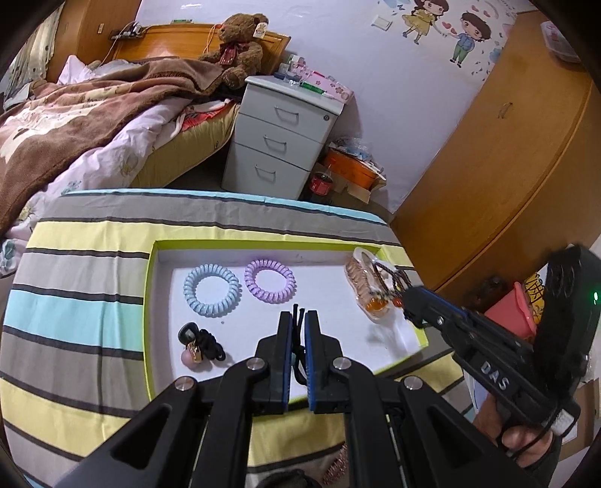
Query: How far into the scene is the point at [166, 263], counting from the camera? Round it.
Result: Close to 20 centimeters.
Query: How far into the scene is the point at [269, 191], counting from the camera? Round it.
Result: Close to 105 centimeters.
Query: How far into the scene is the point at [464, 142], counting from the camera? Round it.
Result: Close to 82 centimeters.
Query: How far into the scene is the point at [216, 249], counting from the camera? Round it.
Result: Close to 22 centimeters.
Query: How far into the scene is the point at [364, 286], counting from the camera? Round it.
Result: Close to 26 centimeters.
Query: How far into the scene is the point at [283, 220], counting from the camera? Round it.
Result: Close to 32 centimeters.
